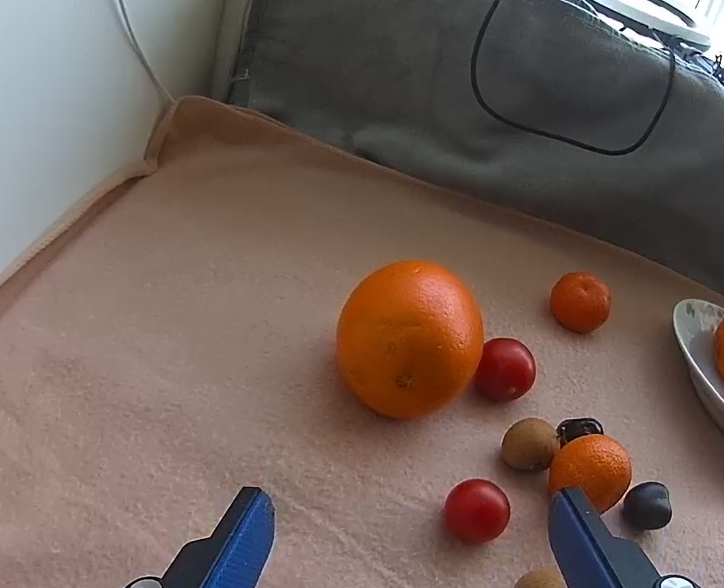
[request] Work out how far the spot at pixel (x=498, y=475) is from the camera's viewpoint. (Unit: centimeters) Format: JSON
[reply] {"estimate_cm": 18.9}
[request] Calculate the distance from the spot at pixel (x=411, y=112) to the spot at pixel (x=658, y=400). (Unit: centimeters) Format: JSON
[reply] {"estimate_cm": 28.2}
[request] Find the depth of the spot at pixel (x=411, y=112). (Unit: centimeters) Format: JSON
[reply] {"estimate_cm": 36.8}
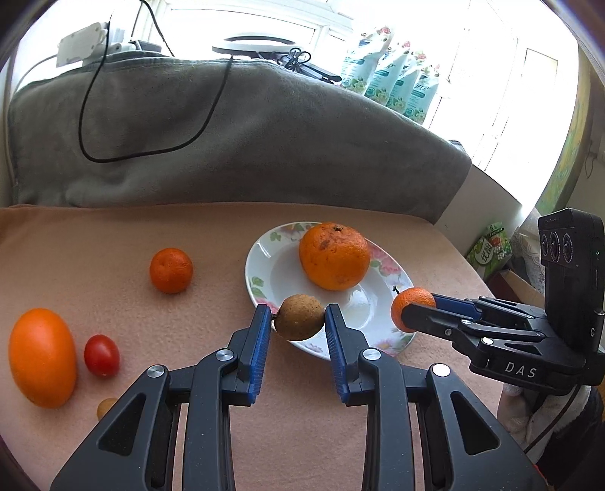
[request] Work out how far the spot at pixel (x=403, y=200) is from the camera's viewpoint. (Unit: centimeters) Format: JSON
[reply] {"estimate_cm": 39.9}
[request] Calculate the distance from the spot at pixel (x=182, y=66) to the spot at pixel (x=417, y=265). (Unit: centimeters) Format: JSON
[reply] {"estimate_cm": 40.7}
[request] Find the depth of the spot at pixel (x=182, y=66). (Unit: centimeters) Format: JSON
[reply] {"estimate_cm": 16.1}
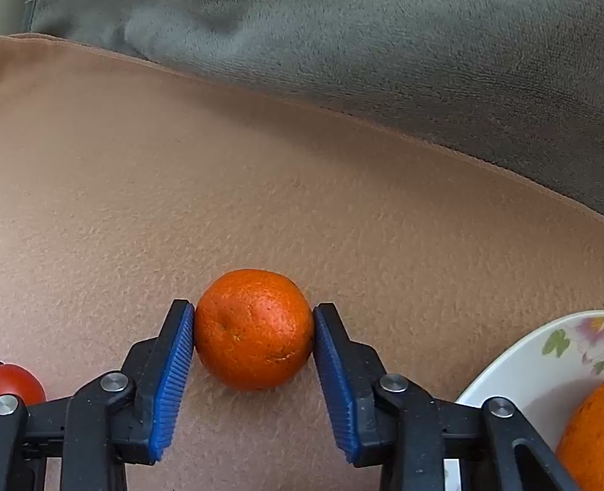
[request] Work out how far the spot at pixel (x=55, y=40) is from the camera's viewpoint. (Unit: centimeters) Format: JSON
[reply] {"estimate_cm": 20.4}
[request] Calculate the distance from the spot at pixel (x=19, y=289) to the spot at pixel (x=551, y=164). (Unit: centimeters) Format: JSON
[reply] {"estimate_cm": 25.7}
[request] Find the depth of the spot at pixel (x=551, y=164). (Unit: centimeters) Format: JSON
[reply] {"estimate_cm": 14.0}
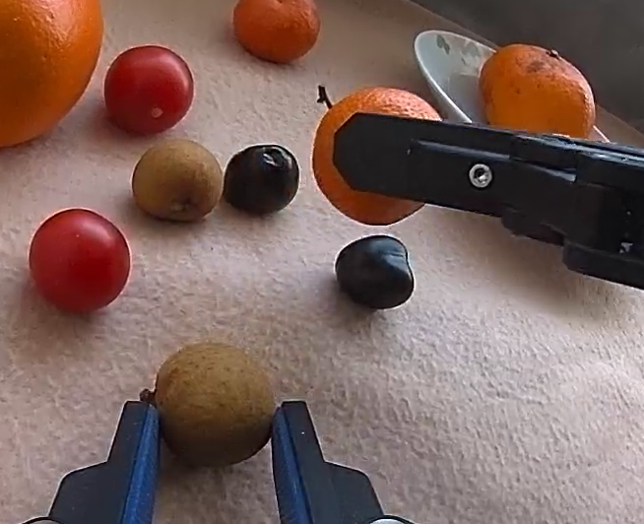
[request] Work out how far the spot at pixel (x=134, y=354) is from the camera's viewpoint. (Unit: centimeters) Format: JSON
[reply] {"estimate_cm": 13.9}
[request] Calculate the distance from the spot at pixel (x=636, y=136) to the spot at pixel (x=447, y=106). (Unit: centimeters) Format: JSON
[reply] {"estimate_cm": 37.1}
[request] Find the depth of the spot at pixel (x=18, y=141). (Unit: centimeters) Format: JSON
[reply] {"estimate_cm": 15.5}
